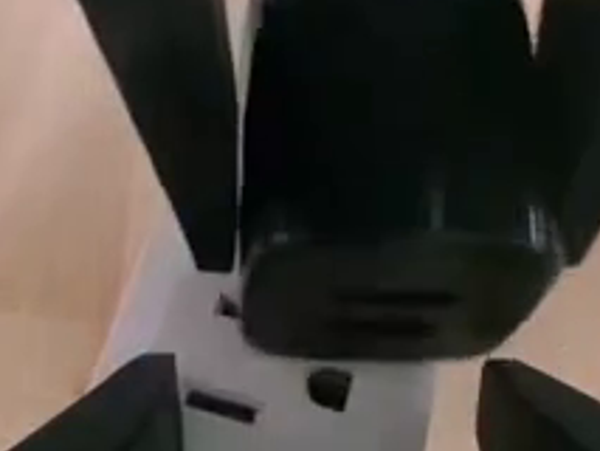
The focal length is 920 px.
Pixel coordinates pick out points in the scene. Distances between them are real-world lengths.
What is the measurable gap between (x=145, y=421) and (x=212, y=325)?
0.089ft

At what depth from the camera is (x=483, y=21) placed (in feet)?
0.326

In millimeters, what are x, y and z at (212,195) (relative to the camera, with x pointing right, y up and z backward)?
(-9, 3, -97)

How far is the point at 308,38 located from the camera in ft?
0.318

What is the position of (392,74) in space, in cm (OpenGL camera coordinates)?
(0.9, 1.5, -9.5)

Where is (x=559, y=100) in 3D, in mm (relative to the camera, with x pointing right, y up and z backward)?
(26, 13, -95)

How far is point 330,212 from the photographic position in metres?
0.089

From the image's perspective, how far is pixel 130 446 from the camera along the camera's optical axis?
81 mm

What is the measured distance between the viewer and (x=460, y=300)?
0.326ft

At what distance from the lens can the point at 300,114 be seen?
3.70 inches

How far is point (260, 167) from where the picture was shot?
0.095 metres

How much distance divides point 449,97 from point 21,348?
3.92 inches

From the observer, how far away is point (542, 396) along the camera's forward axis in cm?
9.5

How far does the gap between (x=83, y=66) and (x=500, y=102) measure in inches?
4.69

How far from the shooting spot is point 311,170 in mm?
91
